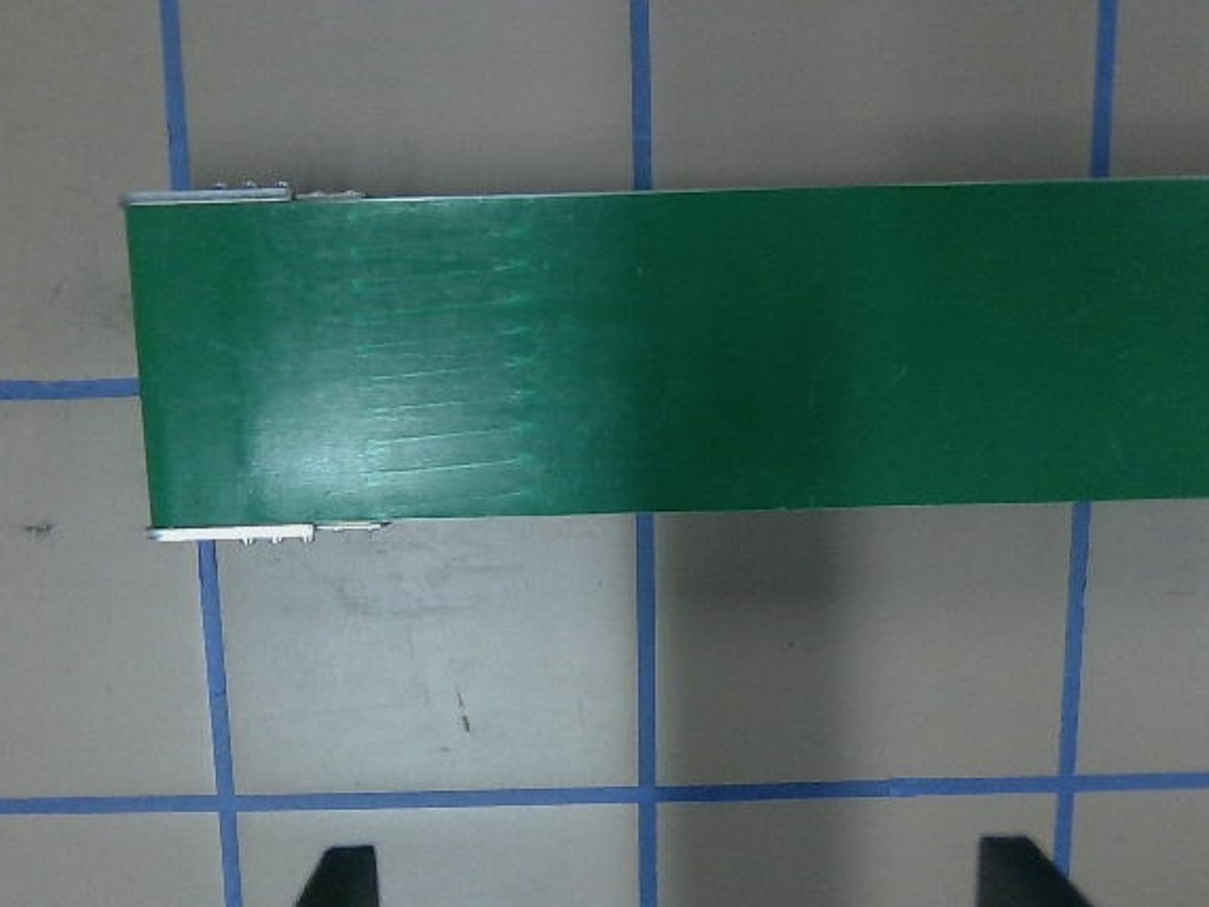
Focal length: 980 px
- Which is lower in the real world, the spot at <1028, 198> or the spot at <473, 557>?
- The spot at <473, 557>.
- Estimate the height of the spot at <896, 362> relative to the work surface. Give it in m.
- 0.075 m.
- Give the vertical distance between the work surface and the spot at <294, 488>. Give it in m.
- 0.073 m.
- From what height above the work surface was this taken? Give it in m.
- 0.535 m.
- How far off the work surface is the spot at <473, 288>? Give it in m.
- 0.071 m.
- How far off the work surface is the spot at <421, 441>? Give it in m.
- 0.072 m.
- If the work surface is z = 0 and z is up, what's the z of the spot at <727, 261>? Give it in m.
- 0.073 m.
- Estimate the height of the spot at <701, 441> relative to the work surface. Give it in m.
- 0.074 m.
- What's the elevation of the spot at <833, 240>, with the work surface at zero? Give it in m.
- 0.074 m.
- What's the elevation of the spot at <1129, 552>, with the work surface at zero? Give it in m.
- 0.000 m.
